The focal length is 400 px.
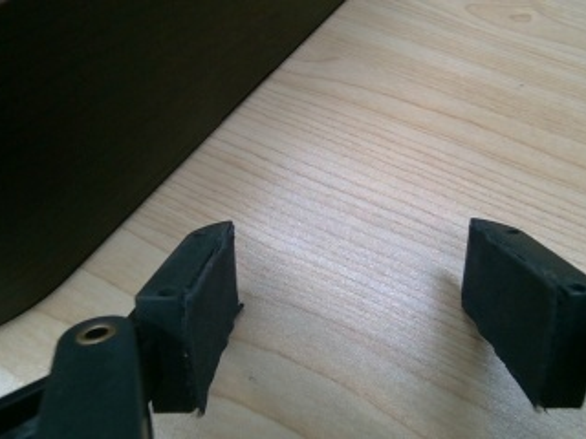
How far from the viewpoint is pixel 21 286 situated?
10.1cm

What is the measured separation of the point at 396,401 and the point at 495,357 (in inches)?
1.08

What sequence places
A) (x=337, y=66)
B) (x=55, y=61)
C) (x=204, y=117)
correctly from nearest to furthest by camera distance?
1. (x=55, y=61)
2. (x=204, y=117)
3. (x=337, y=66)

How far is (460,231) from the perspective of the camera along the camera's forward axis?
0.374 feet

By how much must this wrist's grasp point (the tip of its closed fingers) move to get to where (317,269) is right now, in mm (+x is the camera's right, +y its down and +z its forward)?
(-8, 7, -2)

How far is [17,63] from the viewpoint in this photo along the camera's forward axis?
0.07 m

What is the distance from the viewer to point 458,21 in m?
0.17

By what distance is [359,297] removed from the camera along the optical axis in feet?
0.34

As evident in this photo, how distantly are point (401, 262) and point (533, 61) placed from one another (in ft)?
0.35

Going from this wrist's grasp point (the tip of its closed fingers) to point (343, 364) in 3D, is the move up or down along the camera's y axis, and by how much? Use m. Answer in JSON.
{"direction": "down", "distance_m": 0.029}

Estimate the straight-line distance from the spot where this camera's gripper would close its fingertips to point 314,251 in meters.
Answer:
0.01

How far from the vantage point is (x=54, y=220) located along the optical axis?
9.9cm

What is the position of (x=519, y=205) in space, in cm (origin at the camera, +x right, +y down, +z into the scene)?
(6.9, -0.4, 11.7)

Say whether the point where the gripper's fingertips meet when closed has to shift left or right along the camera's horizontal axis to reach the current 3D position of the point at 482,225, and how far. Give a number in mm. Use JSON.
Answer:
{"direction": "right", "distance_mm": 26}

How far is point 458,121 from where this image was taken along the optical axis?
0.446 feet

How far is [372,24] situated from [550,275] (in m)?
0.14

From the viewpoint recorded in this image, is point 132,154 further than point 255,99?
No

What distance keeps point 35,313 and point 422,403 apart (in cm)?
10.1

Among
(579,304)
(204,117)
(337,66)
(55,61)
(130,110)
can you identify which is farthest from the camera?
(337,66)

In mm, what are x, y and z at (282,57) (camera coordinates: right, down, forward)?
(-4, -62, 153)

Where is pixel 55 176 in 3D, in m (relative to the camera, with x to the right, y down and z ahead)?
(-0.054, -0.010, 0.094)

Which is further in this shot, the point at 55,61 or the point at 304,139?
the point at 304,139

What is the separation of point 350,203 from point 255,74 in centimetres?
6.0

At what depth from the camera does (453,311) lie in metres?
0.10

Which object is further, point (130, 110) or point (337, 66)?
point (337, 66)

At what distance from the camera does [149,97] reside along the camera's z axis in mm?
106

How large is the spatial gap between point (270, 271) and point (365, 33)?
11.2cm
